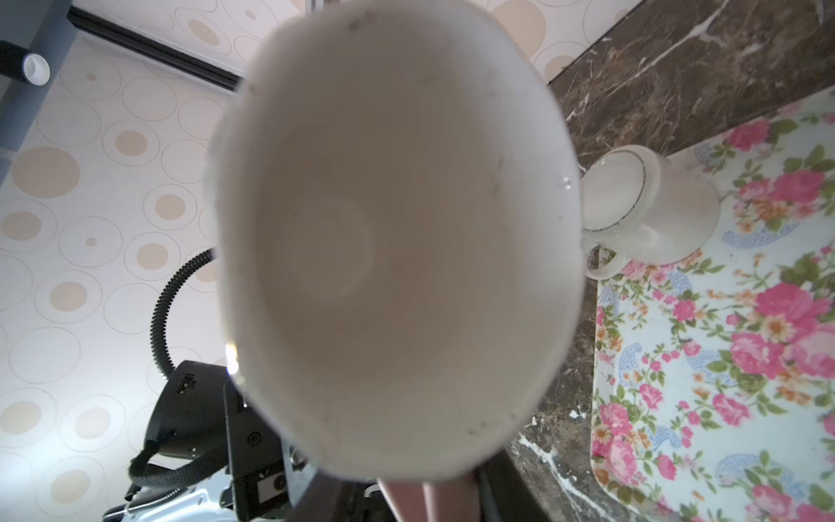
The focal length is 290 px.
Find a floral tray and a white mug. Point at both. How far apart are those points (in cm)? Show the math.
Floral tray: pixel (714, 421), depth ≈ 21.7 cm
White mug: pixel (650, 209), depth ≈ 22.7 cm
Offset in the image plane ≈ 15.5 cm
Depth offset = 22.7 − 21.7 = 1.0 cm
Distance = √(offset in the image plane² + depth offset²) = √(15.5² + 1.0²) = 15.5 cm
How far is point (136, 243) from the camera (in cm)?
65.1
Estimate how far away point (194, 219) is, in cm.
69.6
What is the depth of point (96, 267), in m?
0.62
